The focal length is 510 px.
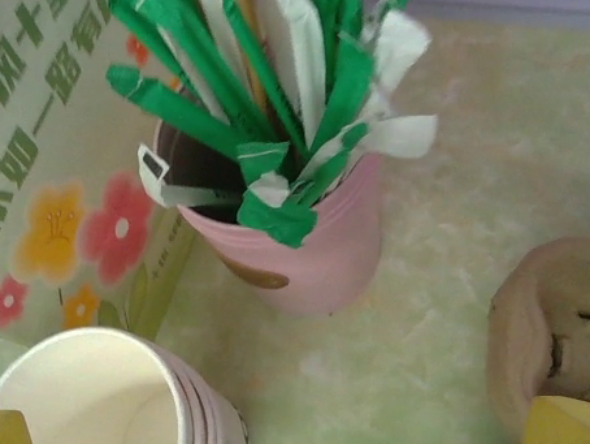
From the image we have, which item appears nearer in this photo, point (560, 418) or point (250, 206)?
point (560, 418)

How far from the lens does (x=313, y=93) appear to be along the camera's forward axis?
8.05 inches

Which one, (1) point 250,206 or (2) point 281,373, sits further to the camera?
(2) point 281,373

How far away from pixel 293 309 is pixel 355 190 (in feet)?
0.446

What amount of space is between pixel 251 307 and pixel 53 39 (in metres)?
0.217

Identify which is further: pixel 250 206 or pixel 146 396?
pixel 146 396

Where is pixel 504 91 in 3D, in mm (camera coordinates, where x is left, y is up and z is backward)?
(-162, 100, -400)

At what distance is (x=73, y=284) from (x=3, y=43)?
127 mm

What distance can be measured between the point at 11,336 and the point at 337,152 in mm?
178

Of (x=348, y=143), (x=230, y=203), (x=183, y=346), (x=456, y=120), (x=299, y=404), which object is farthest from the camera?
(x=456, y=120)

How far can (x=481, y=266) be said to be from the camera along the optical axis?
0.348m

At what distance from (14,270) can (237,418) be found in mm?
143

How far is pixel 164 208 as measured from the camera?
0.334 meters

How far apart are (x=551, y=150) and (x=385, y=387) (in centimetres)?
20.8

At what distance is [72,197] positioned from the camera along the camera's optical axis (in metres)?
0.247

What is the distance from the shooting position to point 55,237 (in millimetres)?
242

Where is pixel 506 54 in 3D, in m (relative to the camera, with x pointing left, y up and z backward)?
(-0.168, 0.134, -0.414)

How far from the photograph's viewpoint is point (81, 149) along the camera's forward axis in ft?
0.802

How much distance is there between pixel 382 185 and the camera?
0.384 meters

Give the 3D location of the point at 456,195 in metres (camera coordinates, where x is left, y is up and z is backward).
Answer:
(-0.116, 0.019, -0.371)

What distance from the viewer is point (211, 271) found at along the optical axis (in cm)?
37.8

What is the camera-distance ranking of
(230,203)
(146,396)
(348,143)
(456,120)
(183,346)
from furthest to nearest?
(456,120) → (183,346) → (146,396) → (230,203) → (348,143)

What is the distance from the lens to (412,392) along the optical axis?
32.2 cm
